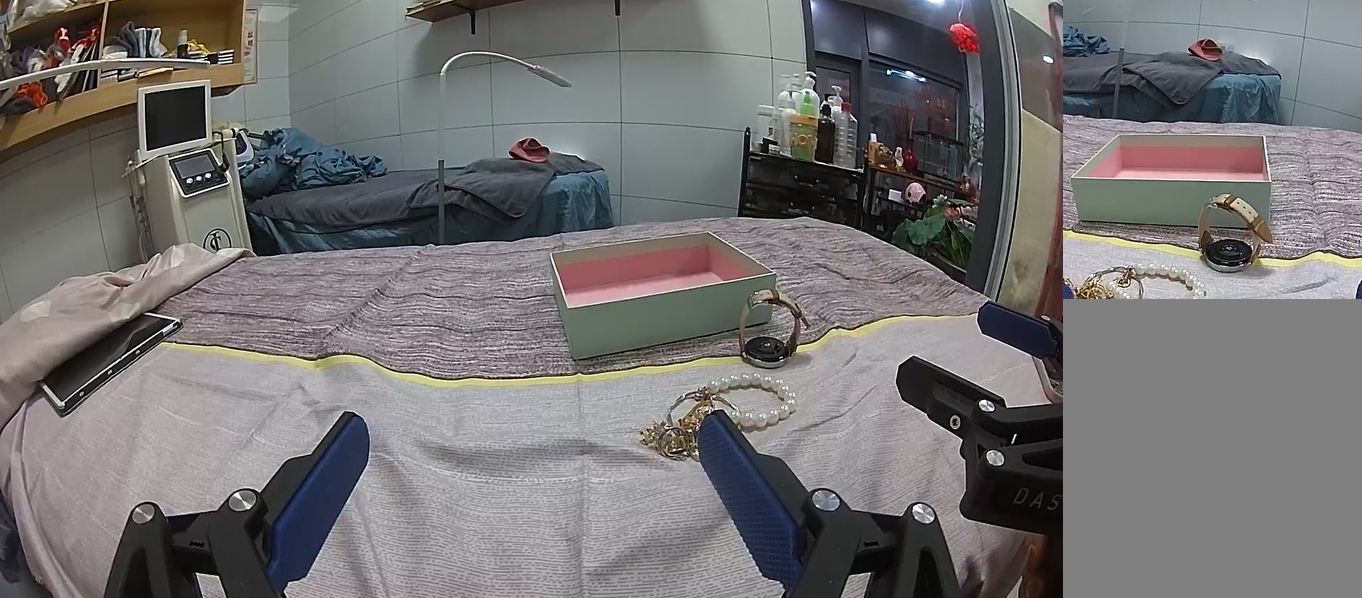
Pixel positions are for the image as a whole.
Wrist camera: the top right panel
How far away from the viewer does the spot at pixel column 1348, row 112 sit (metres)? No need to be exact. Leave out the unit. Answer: 1.43
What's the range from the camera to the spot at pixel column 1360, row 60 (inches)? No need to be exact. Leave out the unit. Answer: 53
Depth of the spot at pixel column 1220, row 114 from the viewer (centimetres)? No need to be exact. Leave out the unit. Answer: 112
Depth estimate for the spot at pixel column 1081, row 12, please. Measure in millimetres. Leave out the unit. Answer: 2329
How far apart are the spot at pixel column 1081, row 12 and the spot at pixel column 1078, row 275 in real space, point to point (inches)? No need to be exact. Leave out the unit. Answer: 98
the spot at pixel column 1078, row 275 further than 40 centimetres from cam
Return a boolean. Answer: false
